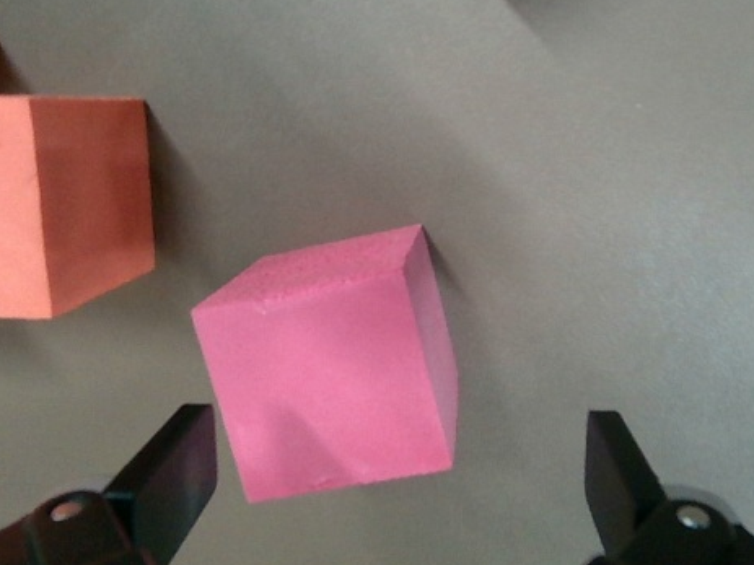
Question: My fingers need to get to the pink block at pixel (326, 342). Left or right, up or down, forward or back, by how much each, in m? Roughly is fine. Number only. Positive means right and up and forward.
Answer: -0.02, 0.03, 0.00

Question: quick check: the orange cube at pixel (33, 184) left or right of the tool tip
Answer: left

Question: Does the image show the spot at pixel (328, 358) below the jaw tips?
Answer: no

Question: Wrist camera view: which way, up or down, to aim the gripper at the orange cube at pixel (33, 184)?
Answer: up

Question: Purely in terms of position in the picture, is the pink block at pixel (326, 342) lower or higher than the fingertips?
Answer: higher

